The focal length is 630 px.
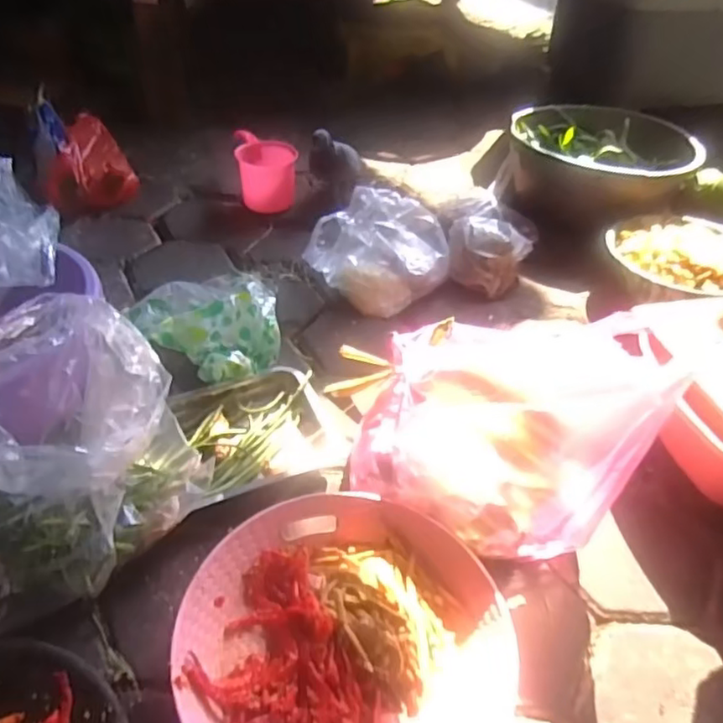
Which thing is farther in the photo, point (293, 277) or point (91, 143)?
point (91, 143)

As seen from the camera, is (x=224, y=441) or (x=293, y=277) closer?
(x=224, y=441)

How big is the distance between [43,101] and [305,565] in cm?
109.9

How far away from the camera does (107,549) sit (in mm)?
708

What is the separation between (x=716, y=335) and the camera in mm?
887

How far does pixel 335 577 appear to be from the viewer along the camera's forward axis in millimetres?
722

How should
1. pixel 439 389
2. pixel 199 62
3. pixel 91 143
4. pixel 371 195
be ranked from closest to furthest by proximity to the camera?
pixel 439 389
pixel 371 195
pixel 91 143
pixel 199 62

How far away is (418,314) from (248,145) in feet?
1.810

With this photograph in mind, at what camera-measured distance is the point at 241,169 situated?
1.317 metres

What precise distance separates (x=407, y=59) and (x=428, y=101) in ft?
0.466

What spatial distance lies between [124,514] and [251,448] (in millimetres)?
197

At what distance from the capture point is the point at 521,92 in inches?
80.17

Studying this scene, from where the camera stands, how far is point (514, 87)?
6.664 feet

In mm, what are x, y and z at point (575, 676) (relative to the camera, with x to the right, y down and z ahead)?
(234, 344, 685)

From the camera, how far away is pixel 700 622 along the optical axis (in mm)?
734

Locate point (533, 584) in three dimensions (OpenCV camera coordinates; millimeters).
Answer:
(205, 266, 749)

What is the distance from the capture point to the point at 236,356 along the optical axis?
923 mm

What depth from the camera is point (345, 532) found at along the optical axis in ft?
2.547

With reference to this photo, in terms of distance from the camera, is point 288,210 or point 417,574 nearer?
point 417,574

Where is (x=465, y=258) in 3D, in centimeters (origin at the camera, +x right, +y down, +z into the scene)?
(19.5, -19.3, 117.8)

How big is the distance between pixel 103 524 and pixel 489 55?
1.856 meters

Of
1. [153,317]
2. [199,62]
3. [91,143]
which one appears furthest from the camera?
[199,62]

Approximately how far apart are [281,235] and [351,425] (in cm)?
55.0
